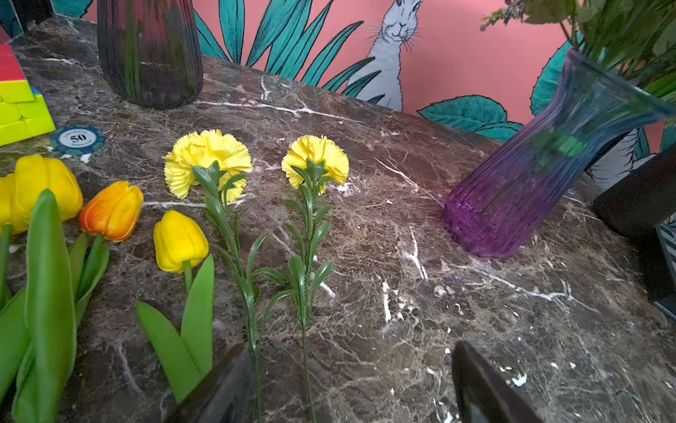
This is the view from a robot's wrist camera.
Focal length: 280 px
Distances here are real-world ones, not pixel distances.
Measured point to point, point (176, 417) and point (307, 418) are 160 millimeters apart.
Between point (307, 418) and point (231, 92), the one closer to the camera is point (307, 418).
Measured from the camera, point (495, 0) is 479 millimeters away.
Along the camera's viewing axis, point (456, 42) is 522 millimeters out.
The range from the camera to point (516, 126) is 683 millimeters.
